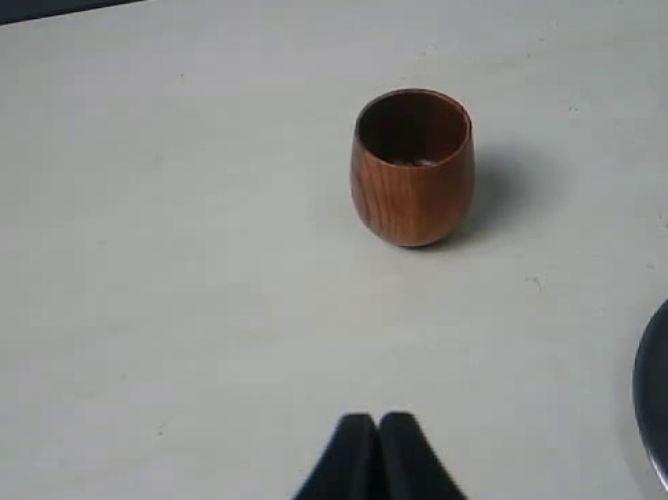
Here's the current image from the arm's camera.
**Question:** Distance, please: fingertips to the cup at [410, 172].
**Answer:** About 259 millimeters

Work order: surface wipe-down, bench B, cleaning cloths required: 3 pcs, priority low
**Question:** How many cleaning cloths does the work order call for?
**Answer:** 3 pcs

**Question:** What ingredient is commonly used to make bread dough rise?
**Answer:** Yeast

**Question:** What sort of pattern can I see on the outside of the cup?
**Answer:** It has a streaky wood-grain pattern with darker lines.

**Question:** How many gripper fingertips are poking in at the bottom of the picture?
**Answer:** There are two fingertips, side by side.

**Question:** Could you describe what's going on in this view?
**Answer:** A reddish-brown, wooden-looking cup stands on a pale surface with a few small marks and specks. Part of a dark, rounded object shows at the right edge, and dark gripper fingers reach in from the bottom.

